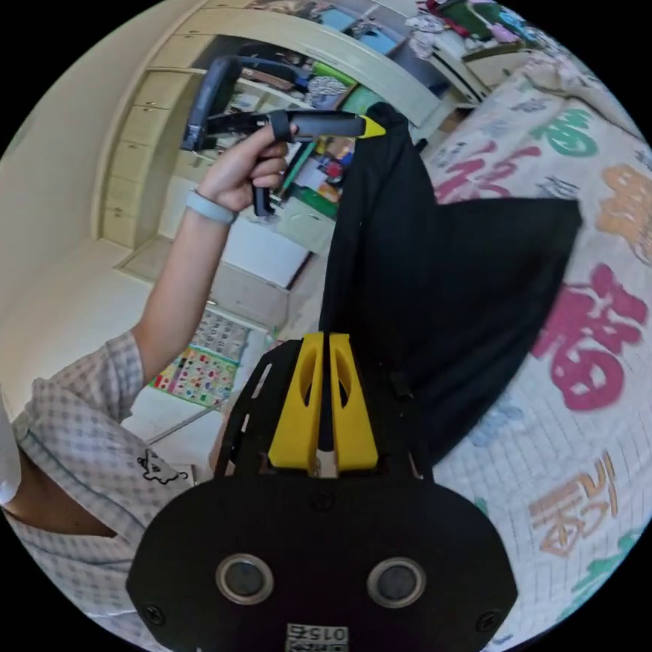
The camera is separated from point x=239, y=237 by nine feet.
The estimated depth of point x=153, y=219 from the camera is eight feet.
In camera coordinates, point x=300, y=240 has a depth of eight feet.
The camera depth at point x=176, y=429 is four feet.
Between point x=477, y=487 and point x=165, y=429, the one lying at greater depth is point x=165, y=429.
The segment joining point x=165, y=429 and point x=477, y=487 has a length of seven feet.
